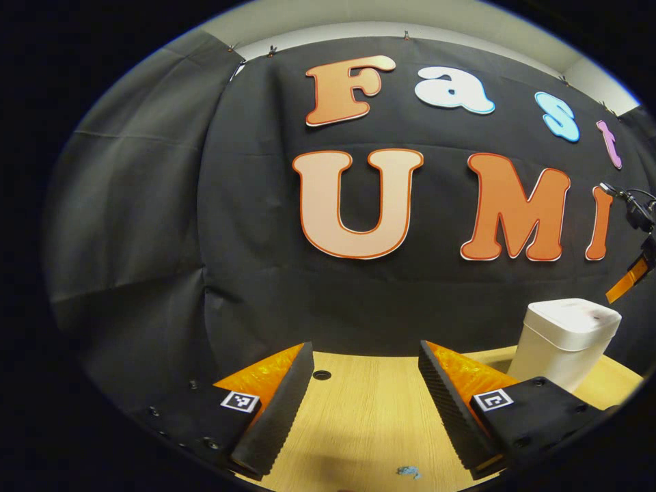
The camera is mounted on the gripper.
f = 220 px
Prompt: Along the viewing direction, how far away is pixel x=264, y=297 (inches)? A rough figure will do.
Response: About 25 in.

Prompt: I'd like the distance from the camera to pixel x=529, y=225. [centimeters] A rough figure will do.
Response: The camera is 40 cm from pixel x=529, y=225.

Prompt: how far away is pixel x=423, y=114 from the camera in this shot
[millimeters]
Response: About 453 mm from the camera.

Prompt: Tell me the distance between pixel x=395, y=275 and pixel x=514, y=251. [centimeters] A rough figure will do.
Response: Straight line: 35 cm.

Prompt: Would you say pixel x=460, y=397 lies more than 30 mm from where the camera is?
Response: yes

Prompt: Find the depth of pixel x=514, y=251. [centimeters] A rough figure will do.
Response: Depth: 43 cm.

